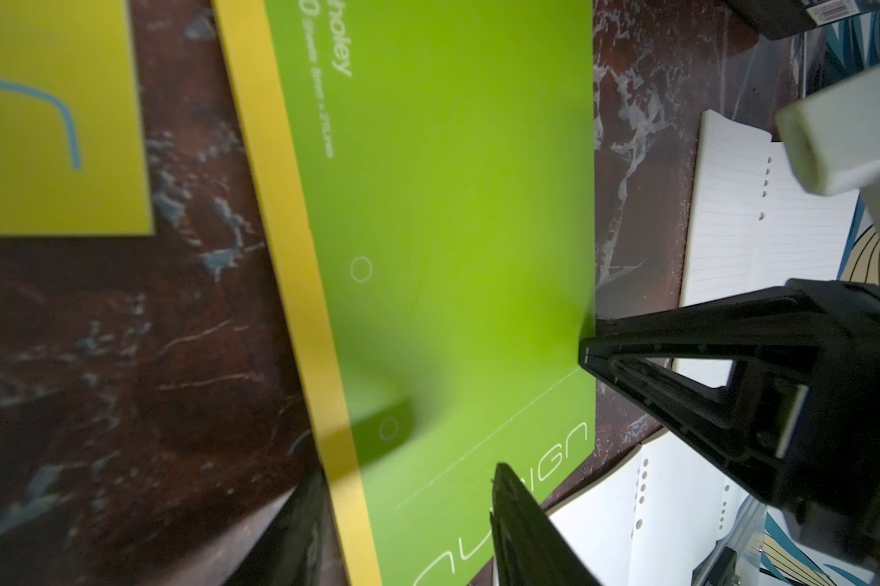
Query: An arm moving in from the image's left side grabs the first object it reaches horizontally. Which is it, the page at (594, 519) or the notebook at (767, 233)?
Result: the page
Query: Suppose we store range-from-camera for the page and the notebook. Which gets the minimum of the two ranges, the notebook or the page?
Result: the page
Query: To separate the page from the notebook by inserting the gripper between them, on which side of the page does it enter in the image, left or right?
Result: right
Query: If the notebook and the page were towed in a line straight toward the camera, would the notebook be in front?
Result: no
